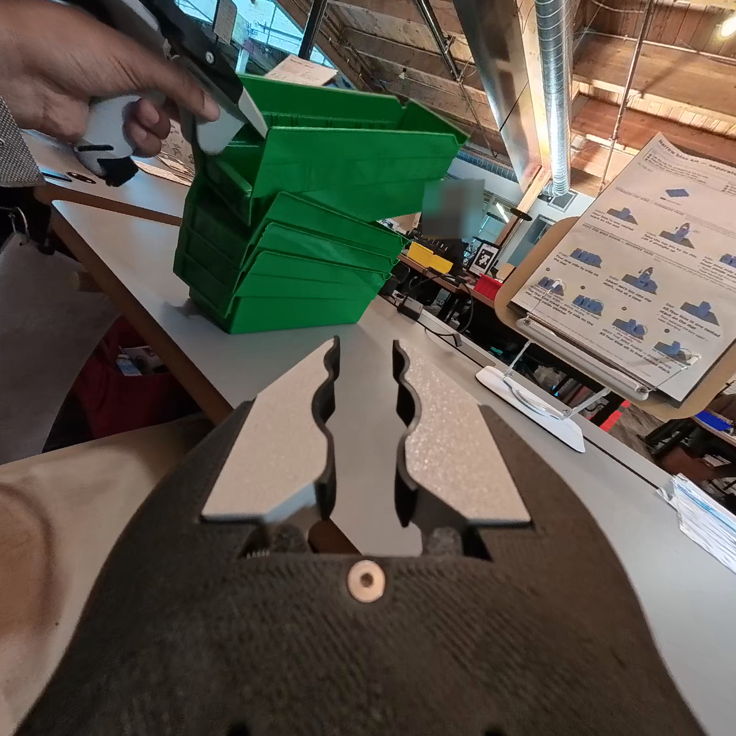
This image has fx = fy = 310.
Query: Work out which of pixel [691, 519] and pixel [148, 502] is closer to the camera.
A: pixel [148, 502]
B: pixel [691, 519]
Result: A
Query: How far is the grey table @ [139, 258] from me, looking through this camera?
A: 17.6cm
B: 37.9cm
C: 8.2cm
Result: B
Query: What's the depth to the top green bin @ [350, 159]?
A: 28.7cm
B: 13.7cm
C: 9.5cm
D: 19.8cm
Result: A
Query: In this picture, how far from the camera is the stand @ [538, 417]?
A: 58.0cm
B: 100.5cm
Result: A
